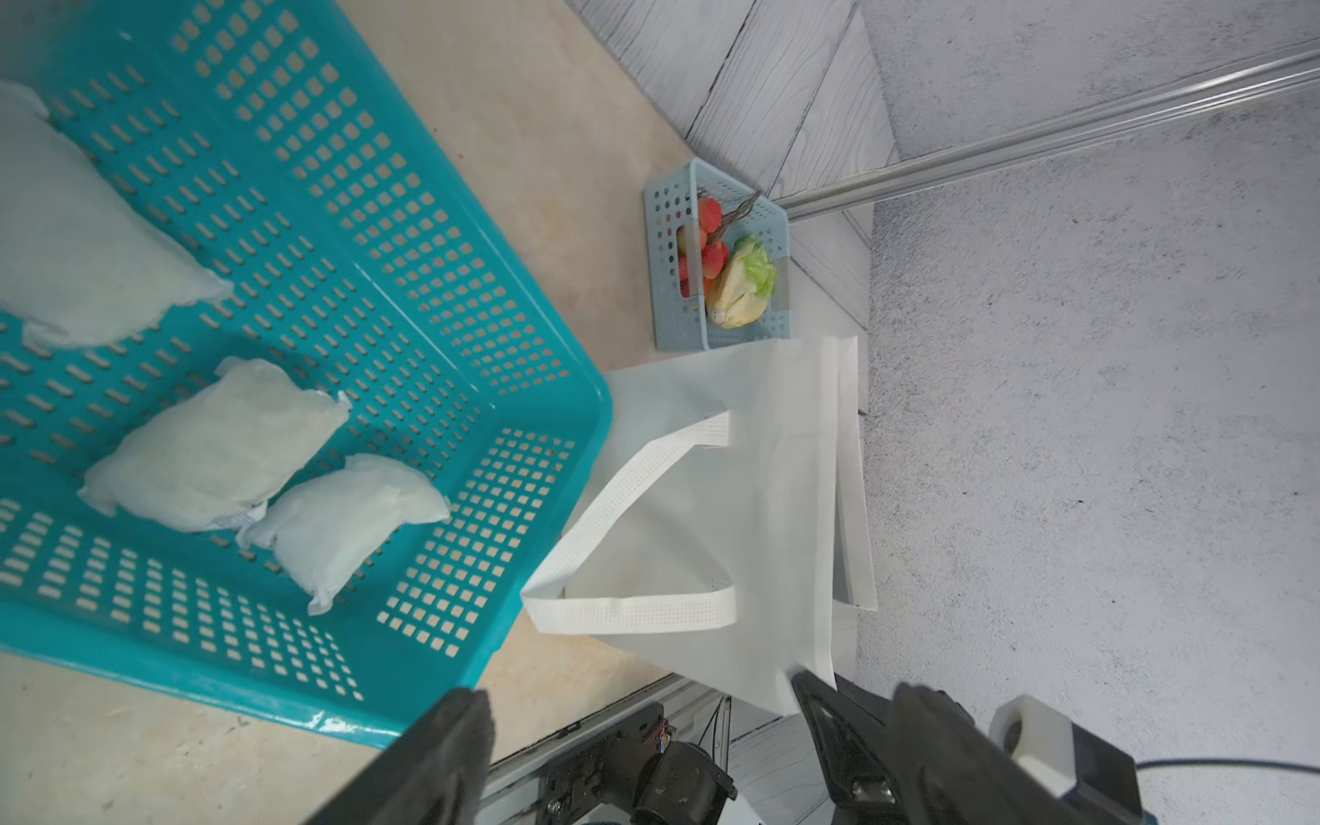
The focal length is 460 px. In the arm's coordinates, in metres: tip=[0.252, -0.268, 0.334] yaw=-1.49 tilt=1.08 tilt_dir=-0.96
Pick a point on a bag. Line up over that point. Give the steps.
Bag: at (703, 588)
Spot straight below the gripper: (209, 535)
Gap right in the picture ~ 0.192 m
Gap up in the picture ~ -0.047 m
Picture right, in the arm's axes = (cos(yaw), sin(yaw)) = (cos(-1.49), sin(-1.49)) = (0.081, -0.997)
Picture up, in the arm's axes = (-sin(yaw), cos(yaw)) = (0.997, 0.081)
Move = gap right * picture right + gap up * picture up = 0.192 * (0.081, -0.997) + (-0.047) * (0.997, 0.081) = (-0.031, -0.195) m
Goal = tip + move = (0.252, -0.268) + (-0.031, -0.195) = (0.221, -0.463) m
Length of the move = sqrt((-0.031)**2 + (-0.195)**2) = 0.197 m
Already lined up (within 0.02 m)? 0.197 >= 0.02, so no
